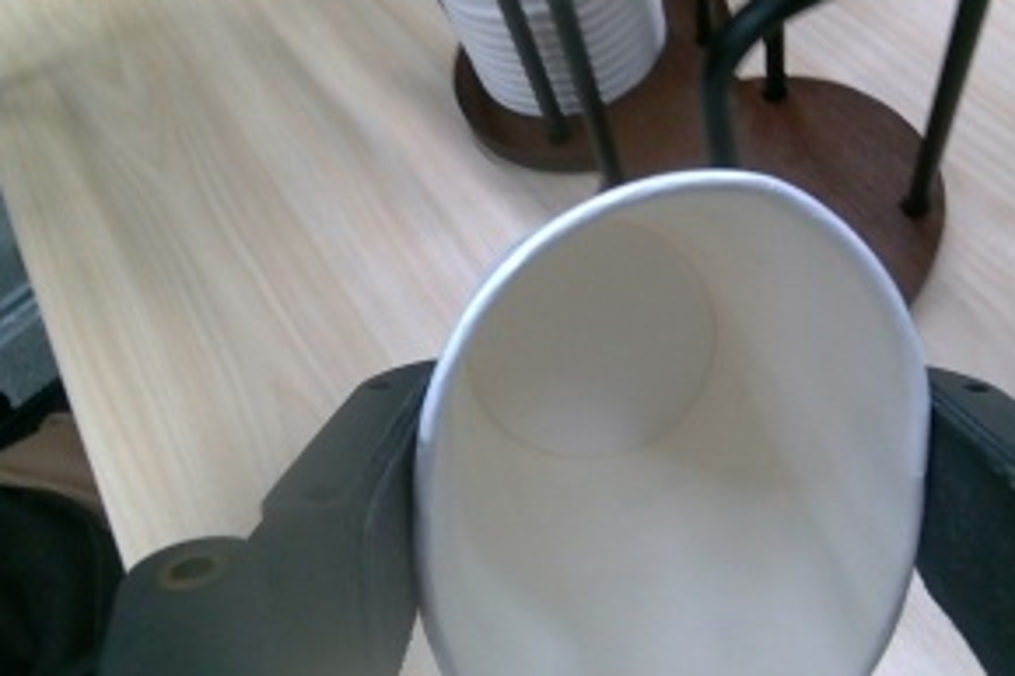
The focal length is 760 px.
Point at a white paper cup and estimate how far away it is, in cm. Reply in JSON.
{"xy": [670, 446], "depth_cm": 16.0}
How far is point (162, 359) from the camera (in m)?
0.280
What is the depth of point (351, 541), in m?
0.065
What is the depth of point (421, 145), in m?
0.296
